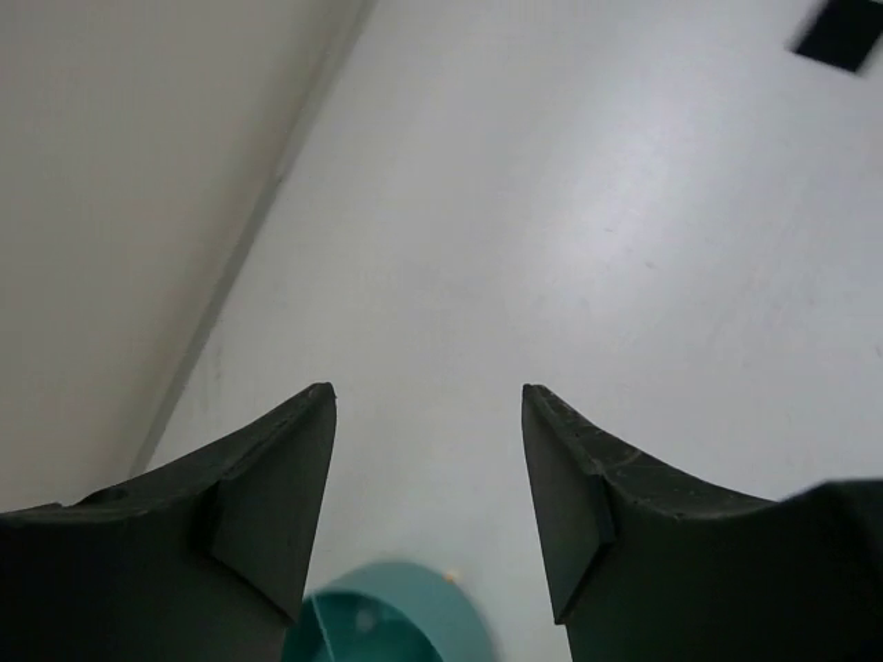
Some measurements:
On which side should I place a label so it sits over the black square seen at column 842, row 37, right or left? Right
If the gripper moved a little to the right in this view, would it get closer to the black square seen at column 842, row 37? Yes
